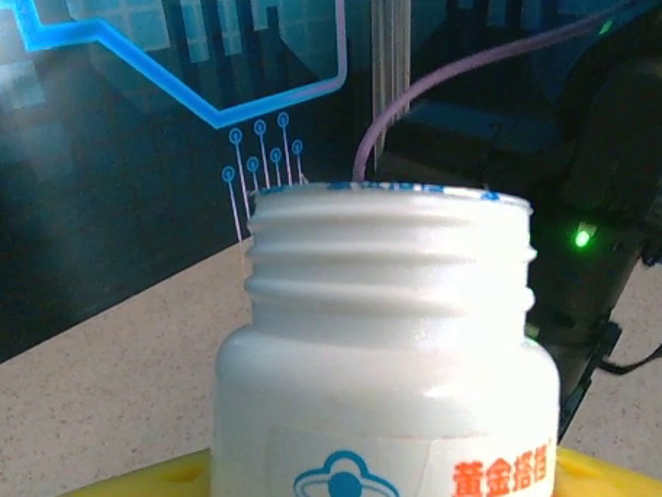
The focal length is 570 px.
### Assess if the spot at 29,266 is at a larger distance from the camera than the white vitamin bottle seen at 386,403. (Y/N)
Y

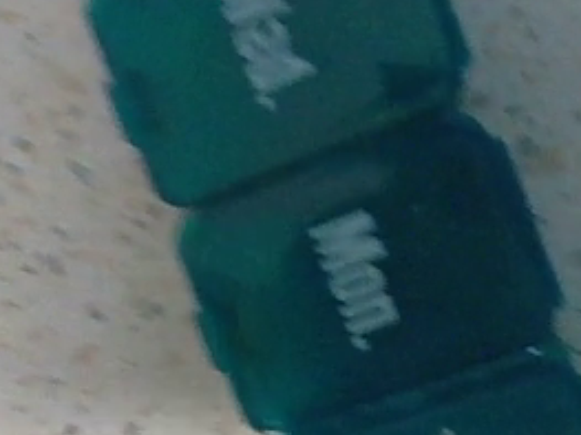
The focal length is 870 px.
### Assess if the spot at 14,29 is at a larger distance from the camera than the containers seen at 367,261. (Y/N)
Y

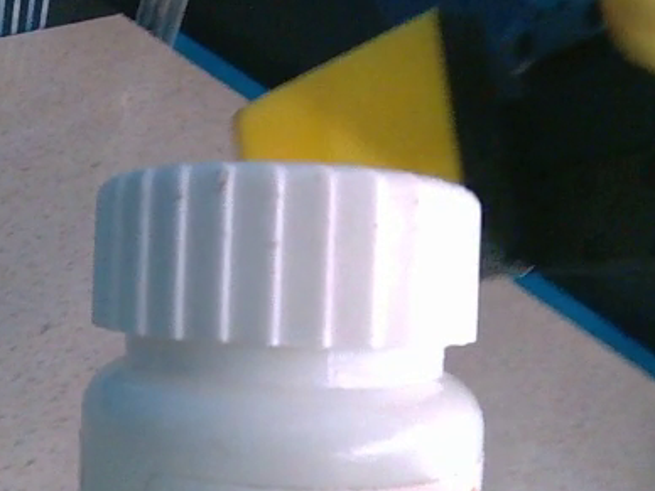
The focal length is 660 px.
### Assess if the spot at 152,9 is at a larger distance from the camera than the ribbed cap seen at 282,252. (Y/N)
Y

